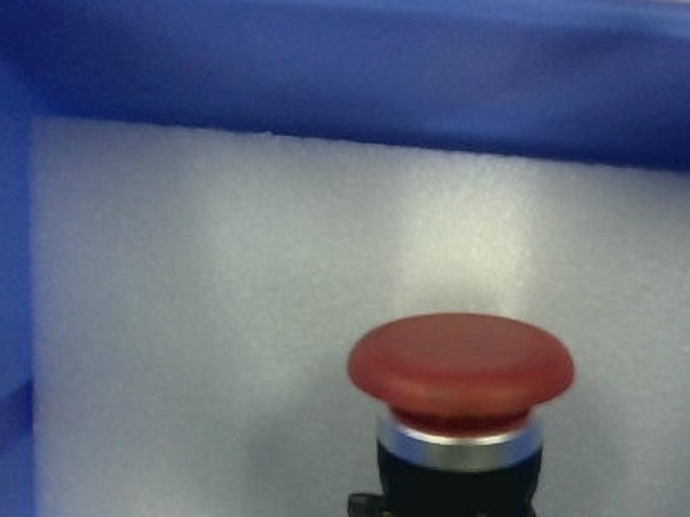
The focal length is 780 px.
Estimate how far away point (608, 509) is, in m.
0.17
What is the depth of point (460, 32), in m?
0.12
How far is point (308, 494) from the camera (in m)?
0.17
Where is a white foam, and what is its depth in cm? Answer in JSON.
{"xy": [215, 267], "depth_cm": 15.6}
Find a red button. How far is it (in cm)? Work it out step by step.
Position in the image: (455, 373)
Opposite edges: (350, 374), (573, 374)
Size in the image = 573 - 350 = 223 px
Real size ≈ 3.7 cm
Depth = focal length · real size / size in the image = 780 · 3.7 / 223 = 12.9 cm
